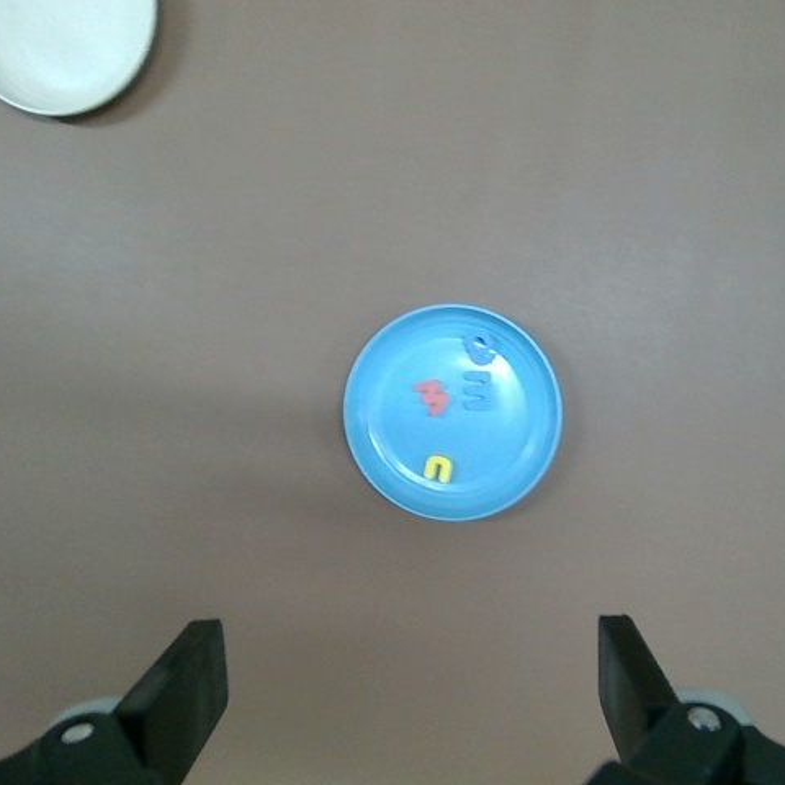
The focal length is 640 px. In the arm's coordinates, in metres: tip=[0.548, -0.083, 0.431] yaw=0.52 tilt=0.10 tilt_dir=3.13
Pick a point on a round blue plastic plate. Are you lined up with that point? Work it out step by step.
Round blue plastic plate: at (453, 416)
Where the gripper would land: (480, 429)
Offset right in the picture ≈ -0.025 m
Offset up in the picture ≈ 0.013 m
Picture right, in the arm's axes = (cos(yaw), sin(yaw)) = (cos(0.52), sin(0.52)) = (0.868, 0.497)
Picture up, in the arm's axes = (-sin(yaw), cos(yaw)) = (-0.497, 0.868)
Move = offset right · picture right + offset up · picture up = -0.025 · (0.868, 0.497) + 0.013 · (-0.497, 0.868) = (-0.028, -0.001) m
Goal = tip + move = (0.548, -0.083) + (-0.028, -0.001) = (0.520, -0.084) m
Length of the move = √((-0.028)² + (-0.001)²) = 0.028 m
Lined up (within 0.02 m)? 0.028 ≥ 0.02, so no
